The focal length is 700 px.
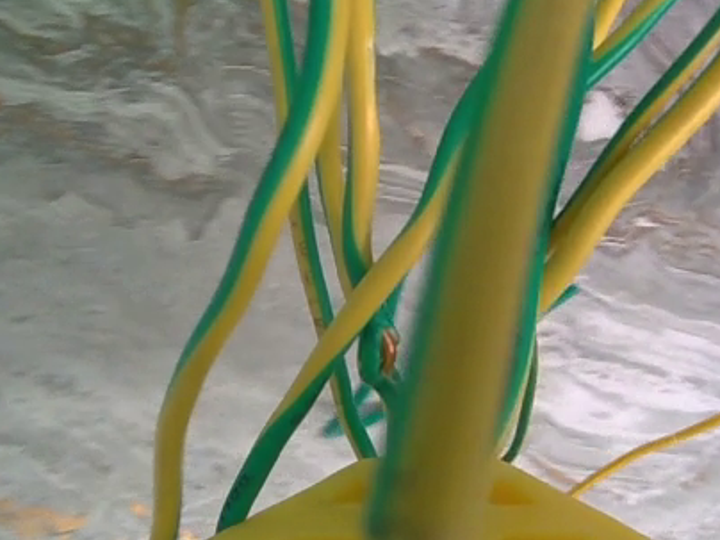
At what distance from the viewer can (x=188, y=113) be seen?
0.168 metres

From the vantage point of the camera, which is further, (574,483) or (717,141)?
(717,141)

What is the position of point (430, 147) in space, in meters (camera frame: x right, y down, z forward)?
(0.020, -0.034, 0.194)

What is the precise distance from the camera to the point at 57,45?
157mm

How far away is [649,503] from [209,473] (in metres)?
0.145

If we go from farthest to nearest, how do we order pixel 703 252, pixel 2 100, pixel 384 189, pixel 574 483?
pixel 703 252
pixel 574 483
pixel 384 189
pixel 2 100

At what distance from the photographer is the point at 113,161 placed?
161mm

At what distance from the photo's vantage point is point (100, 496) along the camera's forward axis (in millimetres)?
159

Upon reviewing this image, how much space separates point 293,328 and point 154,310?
3.3cm

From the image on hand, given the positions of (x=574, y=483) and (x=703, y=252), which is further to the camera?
(x=703, y=252)

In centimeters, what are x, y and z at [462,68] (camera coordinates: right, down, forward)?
(3.0, -5.8, 19.9)

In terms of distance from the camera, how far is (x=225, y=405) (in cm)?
17.0

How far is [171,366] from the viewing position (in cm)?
16.6

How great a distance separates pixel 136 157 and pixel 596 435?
15.6cm

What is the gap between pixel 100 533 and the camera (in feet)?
0.522

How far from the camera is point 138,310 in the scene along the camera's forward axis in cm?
16.3

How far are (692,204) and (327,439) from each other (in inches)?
5.99

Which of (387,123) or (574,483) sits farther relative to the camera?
(574,483)

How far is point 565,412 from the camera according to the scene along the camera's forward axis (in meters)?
0.212

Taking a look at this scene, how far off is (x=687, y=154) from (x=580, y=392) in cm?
9.4

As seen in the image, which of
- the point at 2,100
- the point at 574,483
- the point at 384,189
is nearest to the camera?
the point at 2,100

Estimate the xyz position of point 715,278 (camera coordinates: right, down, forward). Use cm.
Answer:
(12.7, 0.3, 24.0)

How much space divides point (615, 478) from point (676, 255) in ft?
0.255
